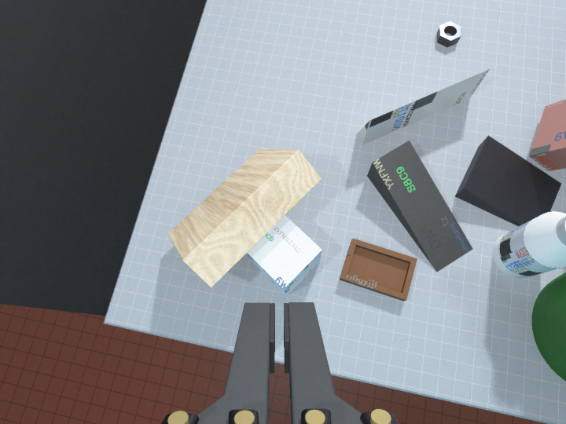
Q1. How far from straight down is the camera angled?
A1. 17°

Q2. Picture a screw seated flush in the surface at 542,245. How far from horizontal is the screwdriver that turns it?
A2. 28°

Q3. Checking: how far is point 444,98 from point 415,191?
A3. 5 in

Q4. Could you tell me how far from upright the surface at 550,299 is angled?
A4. 5°

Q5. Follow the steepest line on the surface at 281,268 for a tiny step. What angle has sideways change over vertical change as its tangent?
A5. 90°

